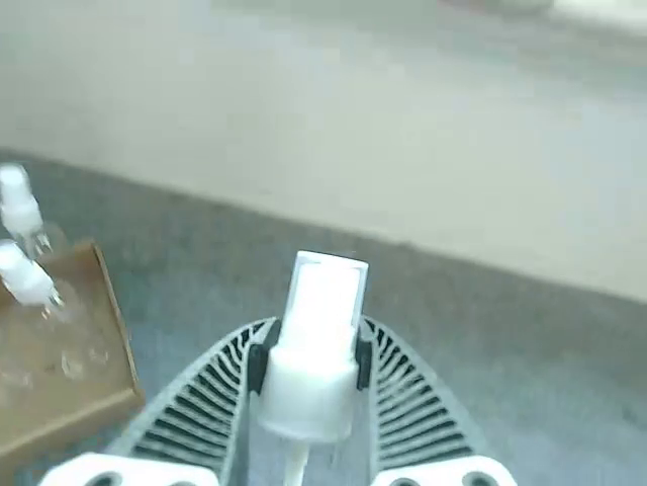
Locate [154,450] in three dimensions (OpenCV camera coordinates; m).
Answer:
(-0.032, 0.037, 0.081)

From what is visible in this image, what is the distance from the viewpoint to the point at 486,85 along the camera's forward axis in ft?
1.096

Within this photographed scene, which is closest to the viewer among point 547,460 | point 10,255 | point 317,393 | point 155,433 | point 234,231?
point 155,433

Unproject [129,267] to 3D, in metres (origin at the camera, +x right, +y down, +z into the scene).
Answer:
(-0.204, 0.024, 0.454)

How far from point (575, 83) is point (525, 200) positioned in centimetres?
11.2

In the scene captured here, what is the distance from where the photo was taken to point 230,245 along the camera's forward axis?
1.575 ft

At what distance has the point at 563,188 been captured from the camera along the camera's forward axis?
0.384 metres

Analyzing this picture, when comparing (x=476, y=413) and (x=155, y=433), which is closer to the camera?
(x=155, y=433)

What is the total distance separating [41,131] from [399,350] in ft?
1.650

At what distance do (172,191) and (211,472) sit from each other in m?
0.456

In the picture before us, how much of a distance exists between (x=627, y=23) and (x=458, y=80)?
4.25 inches

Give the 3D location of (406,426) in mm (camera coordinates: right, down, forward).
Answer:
(14, 36, 90)

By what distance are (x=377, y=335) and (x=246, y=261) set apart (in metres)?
0.360

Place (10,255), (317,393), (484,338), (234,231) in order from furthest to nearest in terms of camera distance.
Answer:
(234,231)
(484,338)
(10,255)
(317,393)

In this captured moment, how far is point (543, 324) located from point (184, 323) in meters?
0.346

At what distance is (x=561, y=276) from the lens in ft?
1.502

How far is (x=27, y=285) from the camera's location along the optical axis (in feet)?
0.929

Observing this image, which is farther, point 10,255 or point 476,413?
point 476,413

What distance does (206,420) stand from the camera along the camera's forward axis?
0.295ft

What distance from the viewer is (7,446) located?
30.4 cm

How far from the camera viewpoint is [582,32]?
0.289 m

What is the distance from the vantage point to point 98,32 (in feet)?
1.233
